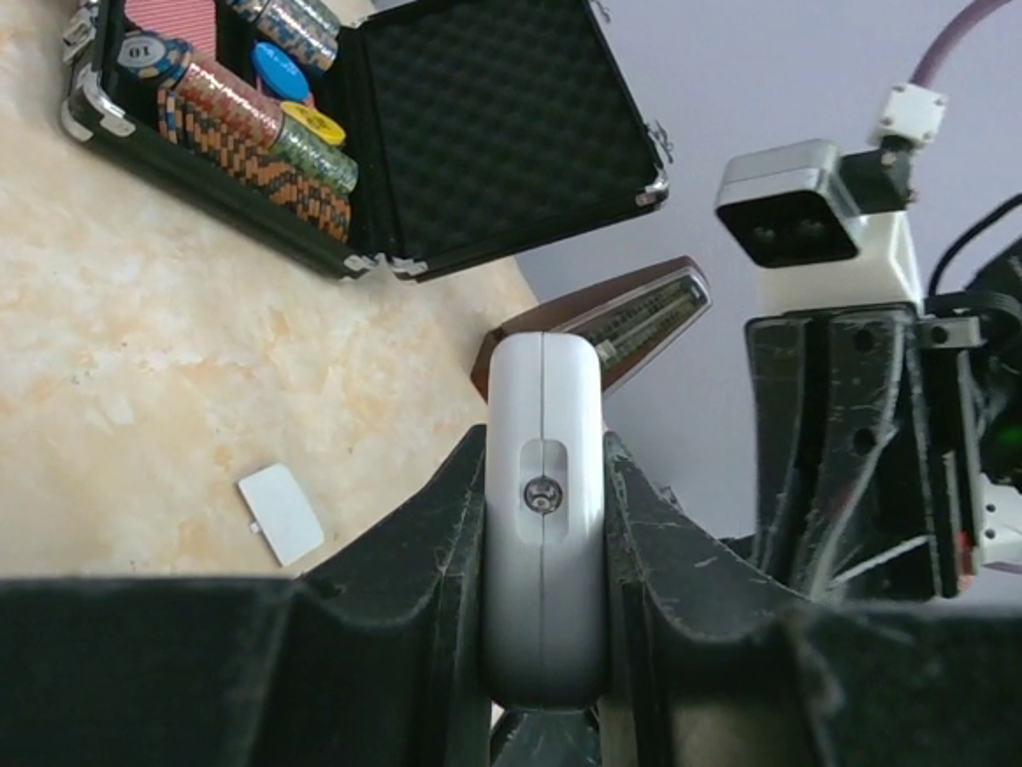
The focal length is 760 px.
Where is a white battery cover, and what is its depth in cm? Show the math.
Pixel: (283, 515)
Edges: (260, 470), (305, 554)
Size in the image = √((305 − 260)² + (554 − 470)²) = 95 px
Real size ≈ 4.9 cm
Depth = focal length × real size ÷ size in the image = 760 × 4.9 ÷ 95 = 39.2 cm
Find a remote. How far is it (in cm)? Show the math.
Pixel: (543, 388)
Edges: (545, 332), (545, 708)
Size in the image = 708 − 332 = 376 px
Real size ≈ 5.2 cm
Depth = focal length × real size ÷ size in the image = 760 × 5.2 ÷ 376 = 10.5 cm
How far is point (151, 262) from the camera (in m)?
0.40
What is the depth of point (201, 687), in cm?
3.2
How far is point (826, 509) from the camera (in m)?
0.24
